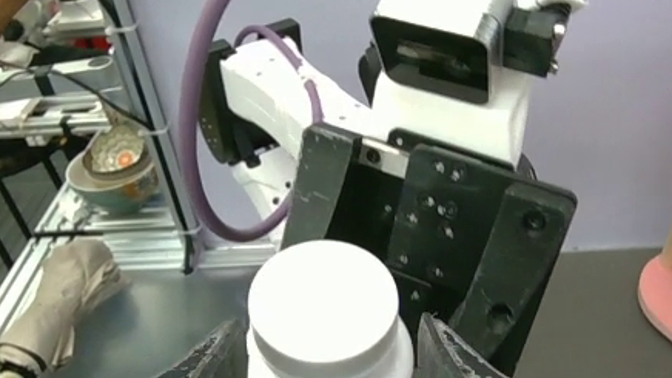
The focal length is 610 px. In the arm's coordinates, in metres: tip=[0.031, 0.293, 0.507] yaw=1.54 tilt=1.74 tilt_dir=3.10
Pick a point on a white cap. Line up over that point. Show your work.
White cap: at (324, 298)
Going straight down, the gripper lands at: (334, 333)
Error right in the picture ≈ -0.003 m
Error up in the picture ≈ 0.011 m
Picture right, in the arm's axes = (cos(yaw), sin(yaw)) = (cos(1.54), sin(1.54)) = (0.031, 1.000)
Picture up, in the arm's axes = (-sin(yaw), cos(yaw)) = (-1.000, 0.031)
Move = error right × picture right + error up × picture up = -0.003 × (0.031, 1.000) + 0.011 × (-1.000, 0.031) = (-0.011, -0.003) m
Goal = tip + move = (0.031, 0.293) + (-0.011, -0.003) = (0.020, 0.290) m
Distance to move = √((-0.011)² + (-0.003)²) = 0.011 m
Lined up already (within 0.02 m)? 0.011 < 0.02, so yes
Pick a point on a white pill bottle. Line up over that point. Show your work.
White pill bottle: at (330, 354)
Going straight down, the gripper lands at: (334, 333)
Error right in the picture ≈ -0.002 m
Error up in the picture ≈ -0.005 m
Picture right, in the arm's axes = (cos(yaw), sin(yaw)) = (cos(1.54), sin(1.54)) = (0.031, 1.000)
Picture up, in the arm's axes = (-sin(yaw), cos(yaw)) = (-1.000, 0.031)
Move = error right × picture right + error up × picture up = -0.002 × (0.031, 1.000) + (-0.005) × (-1.000, 0.031) = (0.005, -0.002) m
Goal = tip + move = (0.031, 0.293) + (0.005, -0.002) = (0.036, 0.291) m
Distance to move = √(0.005² + (-0.002)²) = 0.005 m
Lined up already (within 0.02 m)? 0.005 < 0.02, so yes
